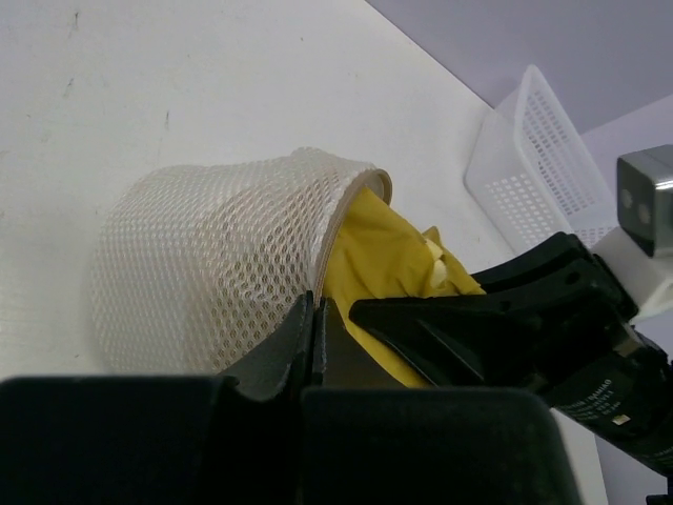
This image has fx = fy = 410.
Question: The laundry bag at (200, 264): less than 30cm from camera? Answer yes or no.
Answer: yes

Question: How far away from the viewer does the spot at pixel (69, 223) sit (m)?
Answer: 0.249

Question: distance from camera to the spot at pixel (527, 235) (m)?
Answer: 0.602

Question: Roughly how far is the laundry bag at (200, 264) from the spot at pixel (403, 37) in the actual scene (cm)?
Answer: 56.5

